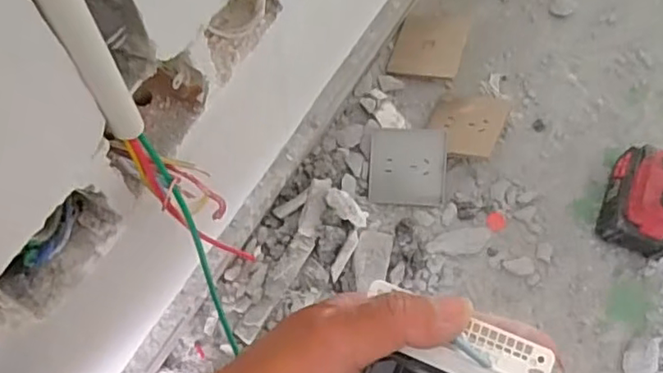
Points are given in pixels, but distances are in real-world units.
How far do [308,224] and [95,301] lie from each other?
279 mm

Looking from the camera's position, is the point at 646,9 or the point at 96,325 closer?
the point at 96,325

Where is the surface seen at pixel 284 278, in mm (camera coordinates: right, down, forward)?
(-48, 94, 618)

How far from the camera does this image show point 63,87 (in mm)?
248

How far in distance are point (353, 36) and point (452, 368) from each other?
45.5cm

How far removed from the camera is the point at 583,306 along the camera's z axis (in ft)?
2.191

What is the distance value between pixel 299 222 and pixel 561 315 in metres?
0.306

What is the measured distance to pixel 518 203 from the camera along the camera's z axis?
69.7cm

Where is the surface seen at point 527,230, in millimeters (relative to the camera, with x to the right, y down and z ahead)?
(223, 50, 690)

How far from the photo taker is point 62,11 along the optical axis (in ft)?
0.728

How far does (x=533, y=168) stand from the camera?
2.363ft

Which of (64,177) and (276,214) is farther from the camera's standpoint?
(276,214)

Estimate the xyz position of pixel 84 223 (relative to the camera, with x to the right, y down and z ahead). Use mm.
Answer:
(-147, 22, 362)

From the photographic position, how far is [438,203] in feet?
2.248

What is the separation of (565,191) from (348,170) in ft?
0.855

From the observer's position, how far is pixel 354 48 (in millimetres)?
656

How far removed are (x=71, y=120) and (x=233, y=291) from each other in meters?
0.369

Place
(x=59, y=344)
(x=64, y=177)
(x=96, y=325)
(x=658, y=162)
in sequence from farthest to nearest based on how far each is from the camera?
1. (x=658, y=162)
2. (x=96, y=325)
3. (x=59, y=344)
4. (x=64, y=177)

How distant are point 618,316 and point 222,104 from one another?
0.507 metres

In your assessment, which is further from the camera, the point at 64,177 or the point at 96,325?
the point at 96,325

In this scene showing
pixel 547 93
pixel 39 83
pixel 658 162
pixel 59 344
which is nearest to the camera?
pixel 39 83

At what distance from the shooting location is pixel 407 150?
0.681 metres

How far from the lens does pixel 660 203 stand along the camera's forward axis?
0.616 meters
